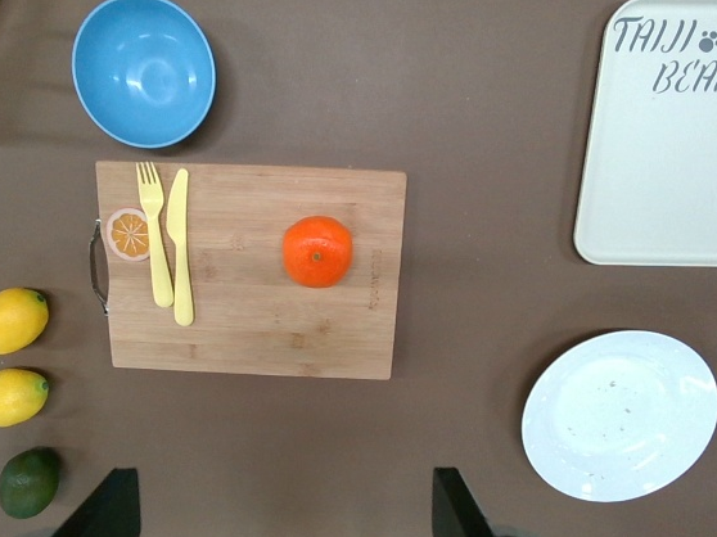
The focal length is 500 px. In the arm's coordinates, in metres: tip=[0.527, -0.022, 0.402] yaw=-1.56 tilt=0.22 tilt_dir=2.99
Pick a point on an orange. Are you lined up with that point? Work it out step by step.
Orange: at (319, 240)
Going straight down, the gripper lands at: (319, 251)
Gap right in the picture ≈ -0.001 m
Gap up in the picture ≈ 0.010 m
Picture right, in the arm's axes = (cos(yaw), sin(yaw)) = (cos(-1.56), sin(-1.56)) = (0.011, -1.000)
Picture up, in the arm's axes = (-sin(yaw), cos(yaw)) = (1.000, 0.011)
Move = gap right × picture right + gap up × picture up = -0.001 × (0.011, -1.000) + 0.010 × (1.000, 0.011) = (0.010, 0.001) m
Goal = tip + move = (0.527, -0.022) + (0.010, 0.001) = (0.537, -0.021) m
Distance to move = √(0.010² + 0.001²) = 0.010 m
Lined up (within 0.02 m)? 0.010 < 0.02, so yes
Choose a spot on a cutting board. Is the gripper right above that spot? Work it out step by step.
Cutting board: at (261, 324)
Going straight down, the gripper lands at: (319, 251)
Gap right in the picture ≈ -0.070 m
Gap up in the picture ≈ -0.096 m
Picture right, in the arm's axes = (cos(yaw), sin(yaw)) = (cos(-1.56), sin(-1.56)) = (0.011, -1.000)
Picture up, in the arm's axes = (-sin(yaw), cos(yaw)) = (1.000, 0.011)
Move = gap right × picture right + gap up × picture up = -0.070 × (0.011, -1.000) + (-0.096) × (1.000, 0.011) = (-0.097, 0.069) m
Goal = tip + move = (0.527, -0.022) + (-0.097, 0.069) = (0.430, 0.047) m
Distance to move = √((-0.097)² + 0.069²) = 0.119 m
Lined up (within 0.02 m)? 0.119 ≥ 0.02, so no
